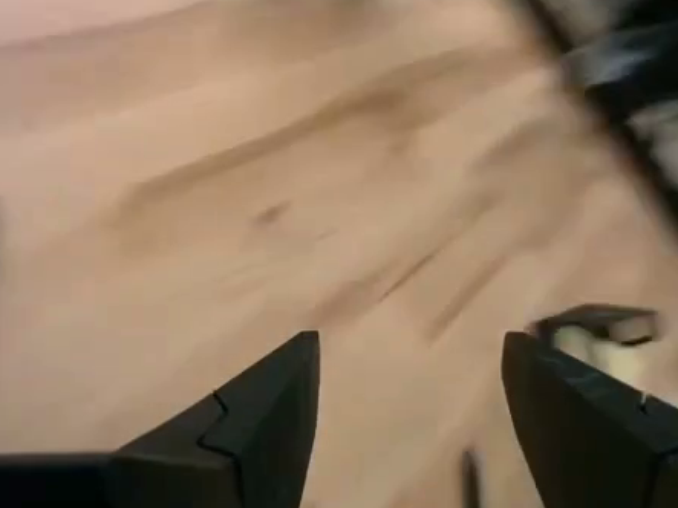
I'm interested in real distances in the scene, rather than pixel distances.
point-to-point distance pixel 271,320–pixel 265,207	7.2 cm.
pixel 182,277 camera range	26.2 cm.
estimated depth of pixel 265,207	30.7 cm.
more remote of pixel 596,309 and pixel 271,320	Pixel 596,309.
